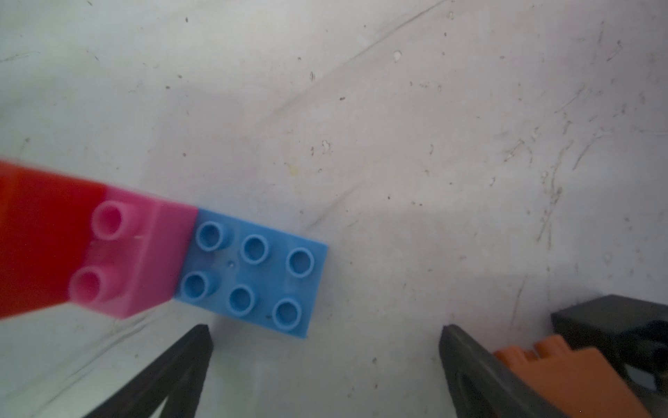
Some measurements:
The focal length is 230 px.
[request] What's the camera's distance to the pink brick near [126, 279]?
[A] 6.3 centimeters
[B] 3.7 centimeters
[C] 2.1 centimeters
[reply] A
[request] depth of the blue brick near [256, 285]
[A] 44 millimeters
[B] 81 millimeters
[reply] B
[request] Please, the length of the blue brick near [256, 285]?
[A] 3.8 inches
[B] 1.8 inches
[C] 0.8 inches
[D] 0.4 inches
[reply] B
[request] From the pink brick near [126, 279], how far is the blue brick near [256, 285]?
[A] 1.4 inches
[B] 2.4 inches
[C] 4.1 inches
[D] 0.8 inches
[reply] A
